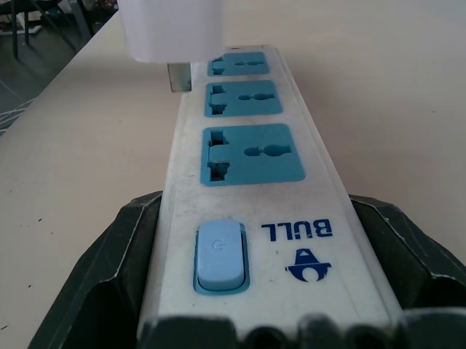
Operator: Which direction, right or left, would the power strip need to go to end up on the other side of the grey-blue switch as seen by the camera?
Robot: left
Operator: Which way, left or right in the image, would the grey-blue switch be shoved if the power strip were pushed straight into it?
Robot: left
